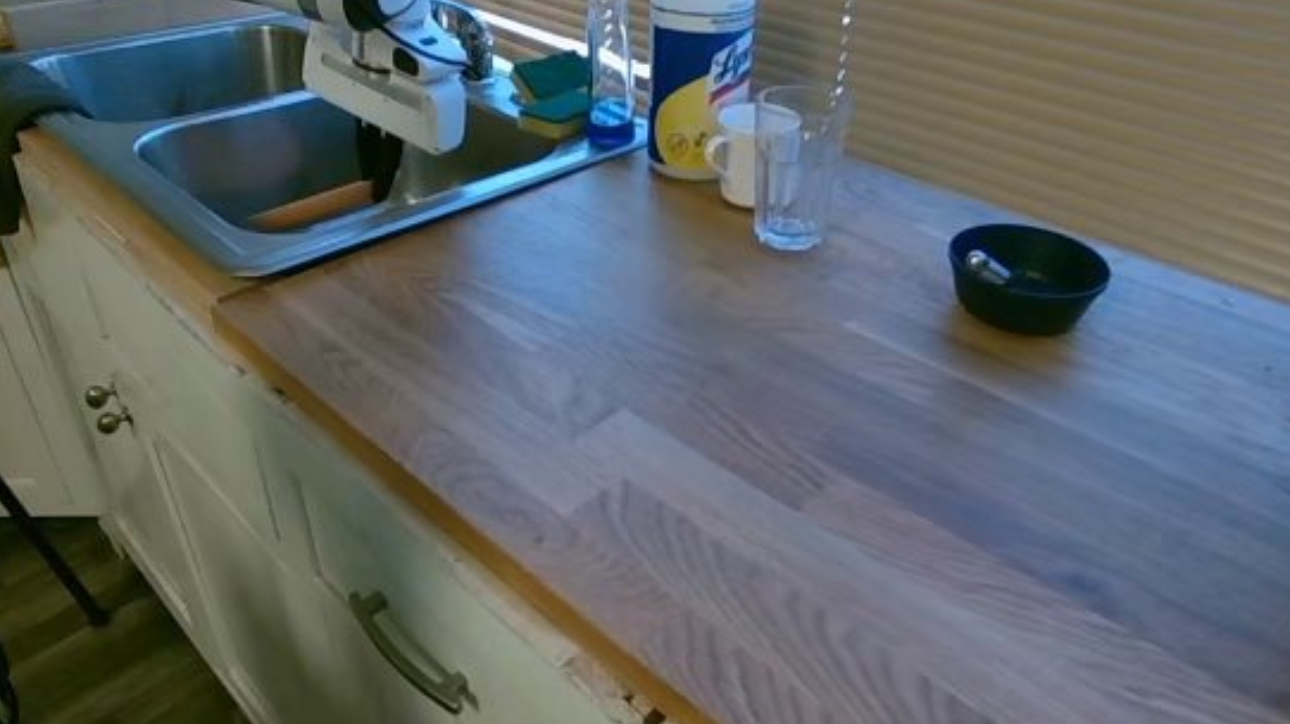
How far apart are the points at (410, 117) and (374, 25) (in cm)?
13.6
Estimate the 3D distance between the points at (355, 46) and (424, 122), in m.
0.096
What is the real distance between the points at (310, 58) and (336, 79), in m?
0.040
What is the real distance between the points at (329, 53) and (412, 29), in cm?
12.3
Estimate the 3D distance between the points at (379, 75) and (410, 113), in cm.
4.8
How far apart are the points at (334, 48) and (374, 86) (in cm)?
6.1
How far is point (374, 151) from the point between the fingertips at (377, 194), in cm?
6.0
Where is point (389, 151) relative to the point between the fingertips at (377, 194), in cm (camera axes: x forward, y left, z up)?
-5.0, -2.6, 4.0
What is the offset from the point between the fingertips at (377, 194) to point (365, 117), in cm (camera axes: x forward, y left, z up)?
-5.6, -0.2, 7.4
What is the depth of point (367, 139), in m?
1.015
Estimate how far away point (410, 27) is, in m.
0.917
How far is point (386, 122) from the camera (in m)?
0.977
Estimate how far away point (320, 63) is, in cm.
99.7
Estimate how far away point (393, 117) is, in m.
0.968
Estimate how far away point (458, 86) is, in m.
0.944
